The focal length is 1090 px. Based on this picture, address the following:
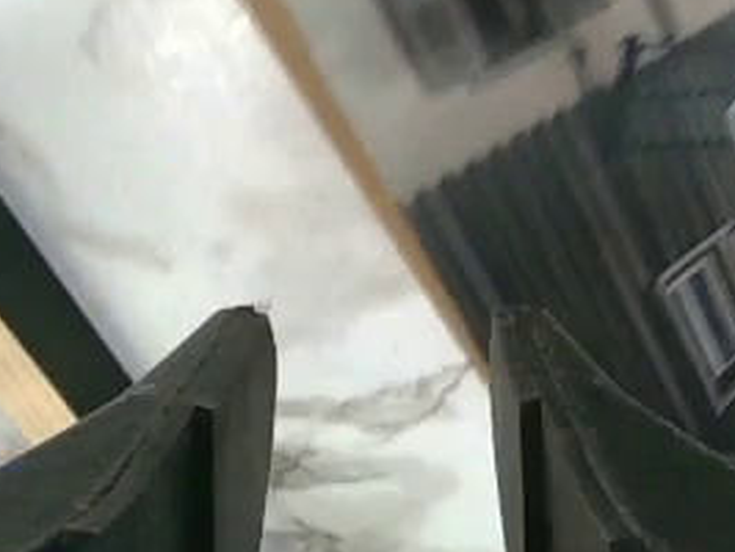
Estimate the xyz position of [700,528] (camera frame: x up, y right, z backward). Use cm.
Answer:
(-1.7, 2.3, -7.5)

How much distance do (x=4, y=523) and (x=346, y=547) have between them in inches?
7.81

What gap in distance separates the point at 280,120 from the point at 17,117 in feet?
0.169

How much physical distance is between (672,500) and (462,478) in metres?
0.171

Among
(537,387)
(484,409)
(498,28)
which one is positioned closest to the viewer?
(537,387)

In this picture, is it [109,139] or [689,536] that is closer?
[689,536]

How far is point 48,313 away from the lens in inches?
8.93

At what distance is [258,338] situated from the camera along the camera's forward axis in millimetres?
136

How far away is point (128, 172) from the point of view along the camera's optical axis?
21.2 centimetres

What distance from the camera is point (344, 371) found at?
23.5 centimetres

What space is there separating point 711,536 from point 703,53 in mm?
119

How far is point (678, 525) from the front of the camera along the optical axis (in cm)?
7.6

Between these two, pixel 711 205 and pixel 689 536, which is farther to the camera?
pixel 711 205

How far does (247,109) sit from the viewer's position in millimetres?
198

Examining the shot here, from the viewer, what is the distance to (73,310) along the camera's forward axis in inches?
9.19

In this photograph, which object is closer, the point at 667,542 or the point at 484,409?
the point at 667,542

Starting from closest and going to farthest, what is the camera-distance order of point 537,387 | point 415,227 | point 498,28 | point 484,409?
1. point 537,387
2. point 498,28
3. point 415,227
4. point 484,409

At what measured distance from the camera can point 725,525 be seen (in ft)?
0.245

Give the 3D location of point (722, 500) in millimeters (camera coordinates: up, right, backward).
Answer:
(-17, 27, -81)

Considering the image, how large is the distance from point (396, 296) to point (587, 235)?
0.138 ft

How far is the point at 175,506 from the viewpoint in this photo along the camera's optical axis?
9.4 centimetres

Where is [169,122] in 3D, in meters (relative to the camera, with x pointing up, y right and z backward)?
(0.029, -0.037, -0.203)

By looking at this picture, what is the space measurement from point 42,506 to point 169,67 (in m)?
0.125
